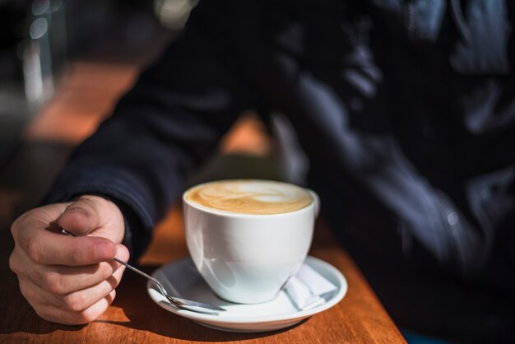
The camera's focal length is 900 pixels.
Input: Is the white coffee cup more than 220 millimeters wide, edge to edge? Yes or no?
Output: No
Input: How far is the white coffee cup from me, looking through this camera in mm? Digits only.
Output: 651
Input: What distance is the metal spoon from the camera at in mm? Digits only.
Output: 669
